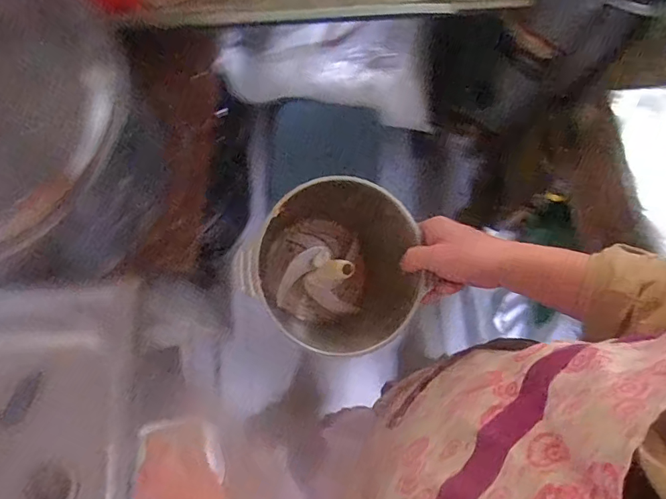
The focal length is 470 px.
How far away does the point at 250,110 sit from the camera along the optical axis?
1231 mm

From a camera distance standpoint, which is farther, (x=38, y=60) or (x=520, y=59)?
(x=520, y=59)

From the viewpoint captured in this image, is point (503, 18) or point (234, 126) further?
point (234, 126)

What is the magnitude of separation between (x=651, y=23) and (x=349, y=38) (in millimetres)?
603

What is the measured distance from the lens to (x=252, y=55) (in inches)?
44.13

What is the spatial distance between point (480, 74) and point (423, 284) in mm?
833

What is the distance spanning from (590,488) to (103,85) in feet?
2.808

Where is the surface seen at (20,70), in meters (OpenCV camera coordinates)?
(-0.478, -0.274, 0.718)

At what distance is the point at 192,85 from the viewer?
115.9 centimetres

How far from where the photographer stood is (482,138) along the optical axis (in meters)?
1.341

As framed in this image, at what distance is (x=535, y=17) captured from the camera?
96.7cm

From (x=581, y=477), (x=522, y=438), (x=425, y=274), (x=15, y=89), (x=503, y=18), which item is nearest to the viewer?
(x=581, y=477)

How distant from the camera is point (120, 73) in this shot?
32.35 inches

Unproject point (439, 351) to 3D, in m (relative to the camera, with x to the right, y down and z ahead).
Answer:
(0.324, 0.311, 1.428)

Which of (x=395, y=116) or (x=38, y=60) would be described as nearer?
(x=38, y=60)

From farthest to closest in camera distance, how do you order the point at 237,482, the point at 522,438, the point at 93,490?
the point at 237,482
the point at 93,490
the point at 522,438

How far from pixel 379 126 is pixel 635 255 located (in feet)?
3.043

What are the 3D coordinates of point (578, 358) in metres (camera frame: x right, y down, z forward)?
(0.152, 0.067, 0.292)

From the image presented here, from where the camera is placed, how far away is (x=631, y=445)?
19.5 centimetres

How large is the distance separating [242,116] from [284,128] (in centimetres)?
11.8

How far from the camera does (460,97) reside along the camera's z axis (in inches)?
48.61

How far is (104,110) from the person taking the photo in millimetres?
791

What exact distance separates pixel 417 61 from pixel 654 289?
0.859 m
